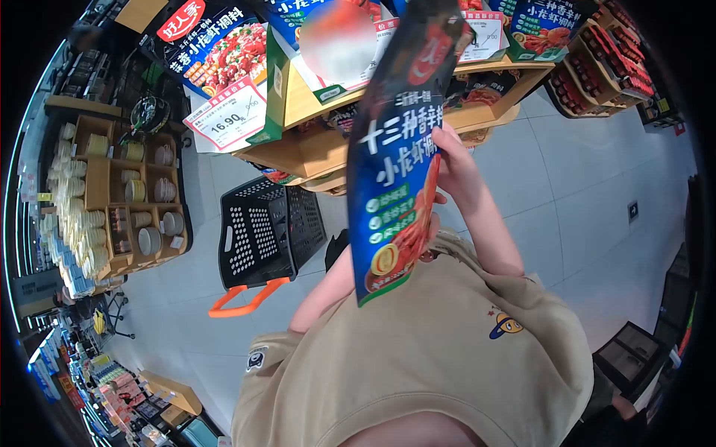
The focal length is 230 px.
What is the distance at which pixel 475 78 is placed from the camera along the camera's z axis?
45.5 cm

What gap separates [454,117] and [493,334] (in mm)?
683

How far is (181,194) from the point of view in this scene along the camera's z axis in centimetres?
174.4

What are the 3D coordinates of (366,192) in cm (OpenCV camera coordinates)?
(0.8, -2.5, 14.5)

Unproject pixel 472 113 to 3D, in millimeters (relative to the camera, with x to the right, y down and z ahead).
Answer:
(399, -401, 623)

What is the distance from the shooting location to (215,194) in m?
1.686

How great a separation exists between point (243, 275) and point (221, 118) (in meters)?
0.918

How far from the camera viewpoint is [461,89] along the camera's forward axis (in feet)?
1.467

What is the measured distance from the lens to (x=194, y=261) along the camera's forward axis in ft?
5.553

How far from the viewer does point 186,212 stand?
171.9 cm

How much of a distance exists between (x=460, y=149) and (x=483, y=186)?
0.247ft

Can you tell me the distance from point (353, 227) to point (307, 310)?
0.843ft

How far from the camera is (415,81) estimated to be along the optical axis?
0.456ft

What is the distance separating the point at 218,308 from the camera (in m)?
0.699

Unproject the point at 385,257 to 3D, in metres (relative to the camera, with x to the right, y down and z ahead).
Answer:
(0.025, 0.020, 0.187)

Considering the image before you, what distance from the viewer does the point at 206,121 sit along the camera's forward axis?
0.287 meters
